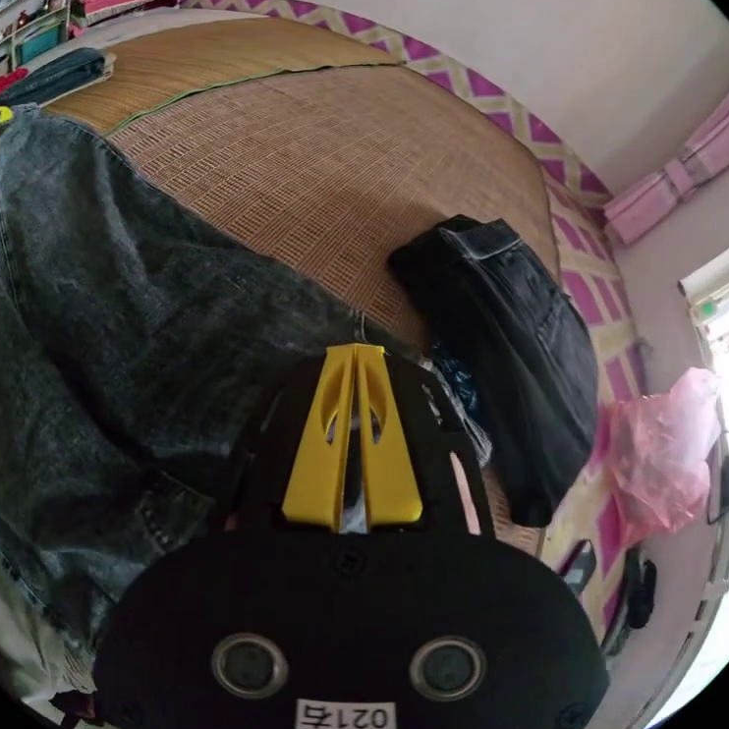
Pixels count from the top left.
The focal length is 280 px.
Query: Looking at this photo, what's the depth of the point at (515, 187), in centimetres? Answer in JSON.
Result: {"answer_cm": 71.8}
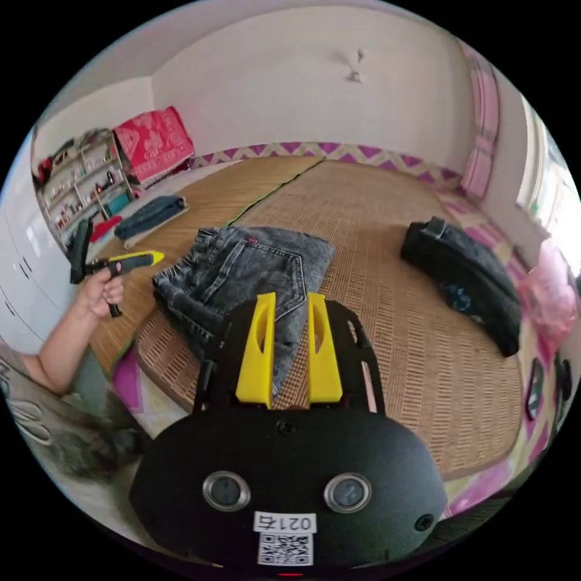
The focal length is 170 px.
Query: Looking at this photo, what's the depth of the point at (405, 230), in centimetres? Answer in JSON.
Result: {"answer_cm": 50.4}
